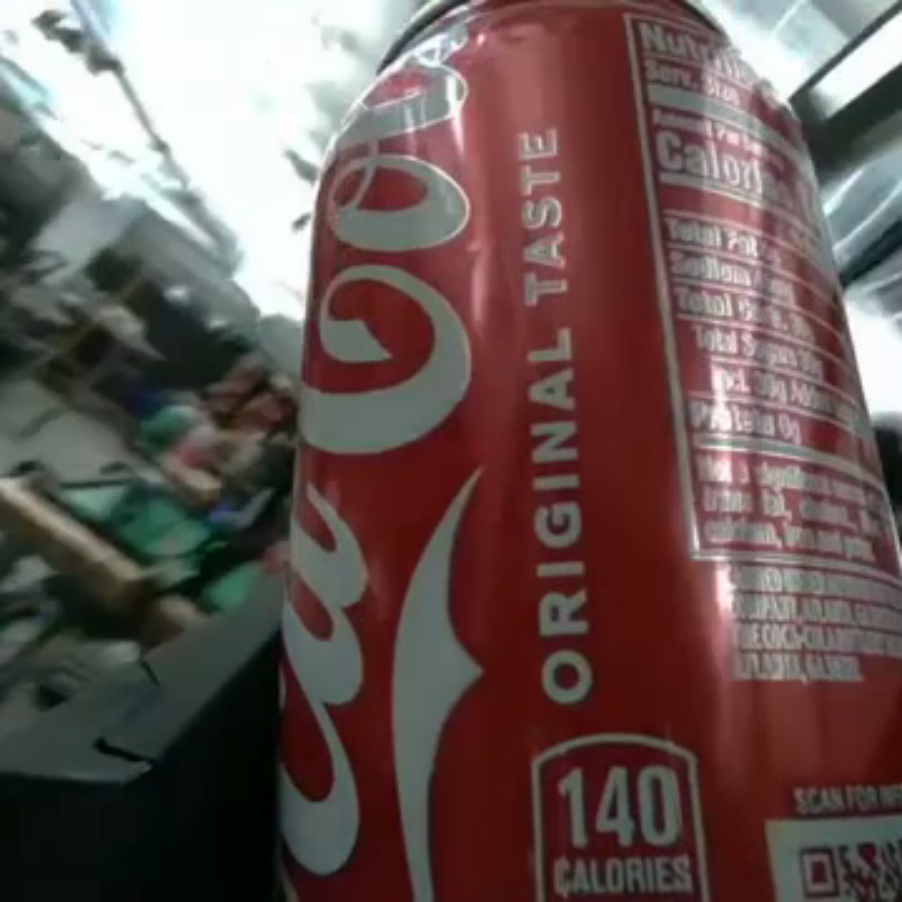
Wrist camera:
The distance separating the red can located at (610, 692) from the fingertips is 4.7 cm.
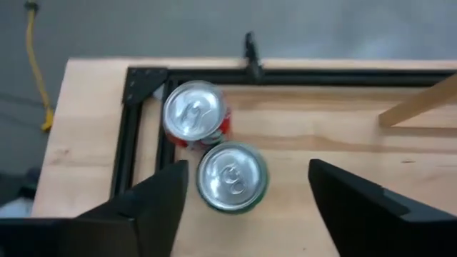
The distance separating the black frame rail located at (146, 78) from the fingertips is 27.7 cm.
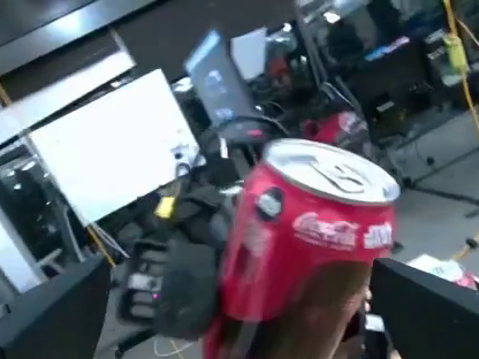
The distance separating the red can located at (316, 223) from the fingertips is 3.6 cm.
